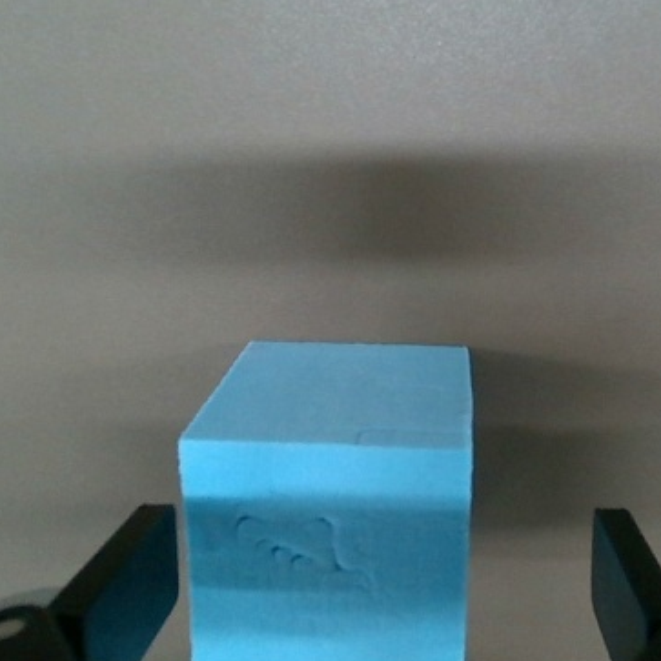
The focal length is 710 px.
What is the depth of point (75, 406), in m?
0.20
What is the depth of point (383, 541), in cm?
14.2
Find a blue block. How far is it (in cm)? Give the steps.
Position in the image: (326, 452)
Edges: (186, 513), (468, 513)
Size in pixels = 468 - 186 = 282 px
Actual size: about 5.7 cm
Distance = focal length * actual size / size in pixels = 710 * 5.7 / 282 = 14.4 cm
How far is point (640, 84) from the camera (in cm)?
17.2
